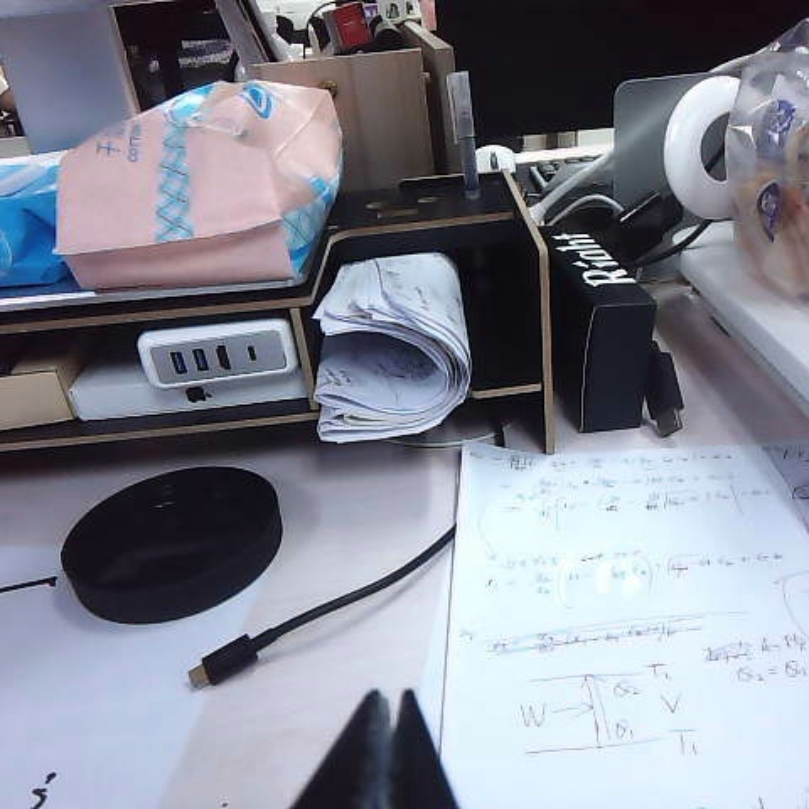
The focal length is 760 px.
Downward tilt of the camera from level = 28 degrees
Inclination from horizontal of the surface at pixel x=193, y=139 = 33 degrees
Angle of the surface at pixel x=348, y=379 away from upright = 72 degrees
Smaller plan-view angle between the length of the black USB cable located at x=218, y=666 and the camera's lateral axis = 13 degrees
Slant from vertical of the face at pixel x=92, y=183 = 42 degrees
